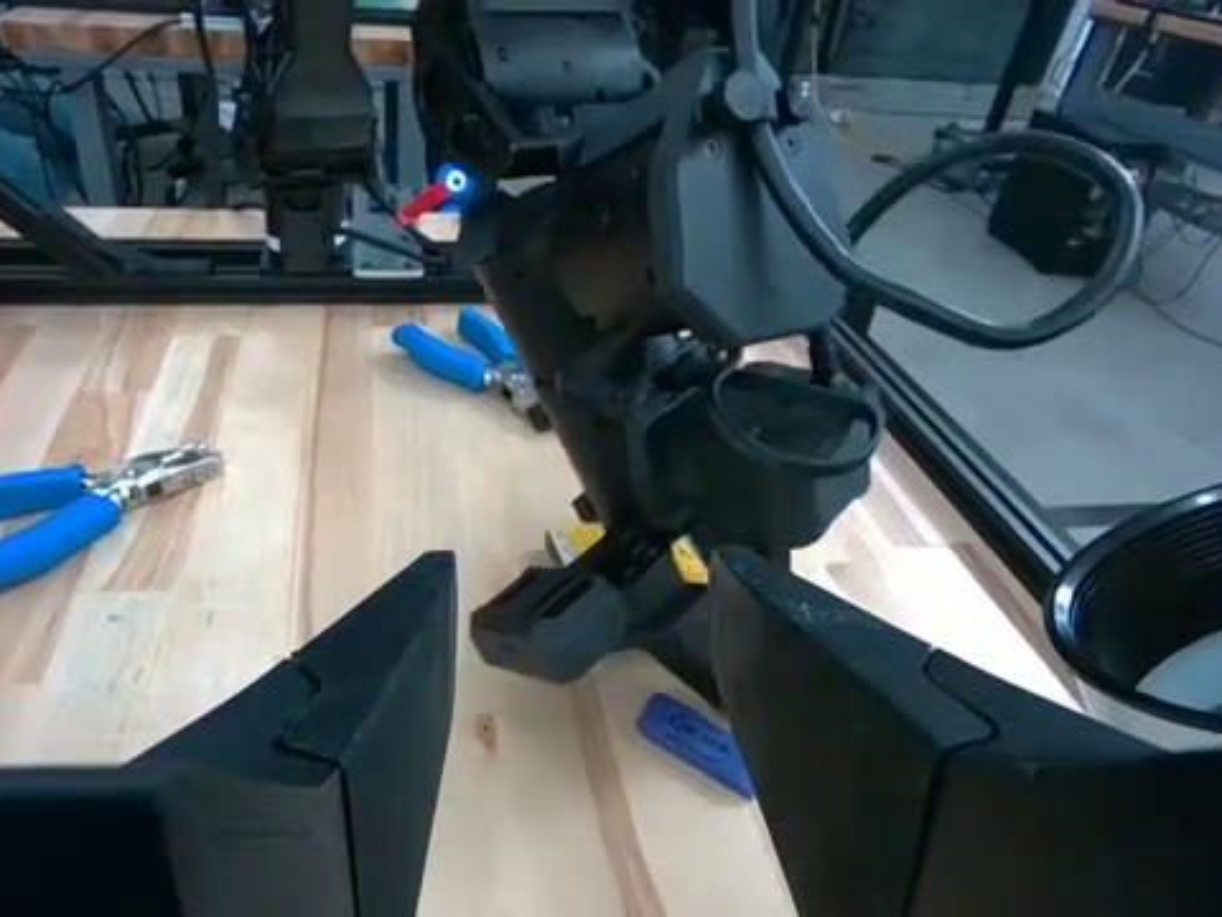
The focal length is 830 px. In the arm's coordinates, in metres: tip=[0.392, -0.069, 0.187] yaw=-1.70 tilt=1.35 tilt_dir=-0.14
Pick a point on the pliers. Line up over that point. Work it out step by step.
Pliers: pixel (85, 497)
Where the gripper would land: below the image
Offset right in the image ≈ -0.211 m
Offset up in the image ≈ 0.236 m
Image right, in the arm's axes = (cos(yaw), sin(yaw)) = (cos(-1.70), sin(-1.70)) = (-0.129, -0.992)
Image up, in the arm's axes = (-sin(yaw), cos(yaw)) = (0.992, -0.129)
Move = offset right × image right + offset up × image up = -0.211 × (-0.129, -0.992) + 0.236 × (0.992, -0.129) = (0.261, 0.179) m
New position = tip + move = (0.392, -0.069) + (0.261, 0.179) = (0.653, 0.110) m
Distance to move = √(0.261² + 0.179²) = 0.316 m
Lined up before moving (within 0.02 m)? 0.316 ≥ 0.02, so no
